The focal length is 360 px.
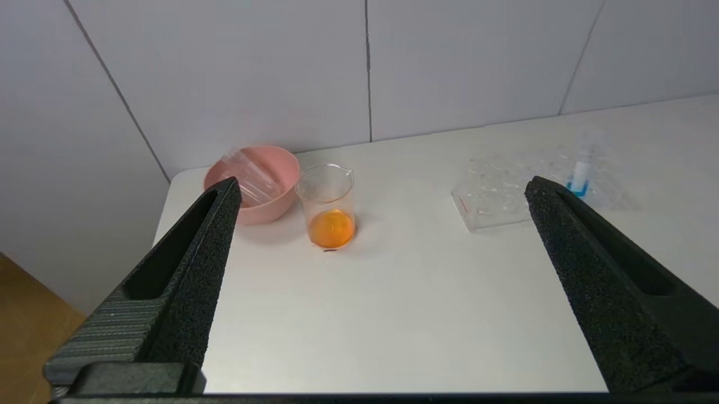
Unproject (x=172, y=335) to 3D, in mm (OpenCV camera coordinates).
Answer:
(-38, 28, 74)

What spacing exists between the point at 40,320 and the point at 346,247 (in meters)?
1.459

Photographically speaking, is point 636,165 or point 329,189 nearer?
point 329,189

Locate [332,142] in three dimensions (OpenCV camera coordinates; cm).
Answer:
(-4.5, -11.0, 70.7)

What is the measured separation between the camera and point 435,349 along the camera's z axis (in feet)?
1.426

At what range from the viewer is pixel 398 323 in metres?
0.461

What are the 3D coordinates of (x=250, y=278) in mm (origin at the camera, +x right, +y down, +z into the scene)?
(-152, 114, 523)

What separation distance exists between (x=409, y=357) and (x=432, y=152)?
0.385 meters

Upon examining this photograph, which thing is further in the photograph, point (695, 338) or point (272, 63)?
point (272, 63)

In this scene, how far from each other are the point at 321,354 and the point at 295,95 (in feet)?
1.360

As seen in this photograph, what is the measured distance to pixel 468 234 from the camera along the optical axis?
55.0 cm

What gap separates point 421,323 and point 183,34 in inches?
20.56

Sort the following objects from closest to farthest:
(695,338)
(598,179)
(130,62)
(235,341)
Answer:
1. (695,338)
2. (235,341)
3. (130,62)
4. (598,179)

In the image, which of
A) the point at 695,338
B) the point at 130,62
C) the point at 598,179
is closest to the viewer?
the point at 695,338

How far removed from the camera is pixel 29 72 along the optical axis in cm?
51.5

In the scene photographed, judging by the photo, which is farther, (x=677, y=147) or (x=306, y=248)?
(x=677, y=147)

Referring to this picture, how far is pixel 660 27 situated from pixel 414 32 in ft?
1.476

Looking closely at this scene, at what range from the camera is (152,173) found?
0.681m

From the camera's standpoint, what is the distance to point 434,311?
0.468 metres

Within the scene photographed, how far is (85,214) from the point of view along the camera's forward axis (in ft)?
2.387

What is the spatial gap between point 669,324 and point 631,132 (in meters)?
0.792

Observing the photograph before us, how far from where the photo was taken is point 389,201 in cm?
60.8

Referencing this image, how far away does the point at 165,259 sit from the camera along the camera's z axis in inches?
3.32
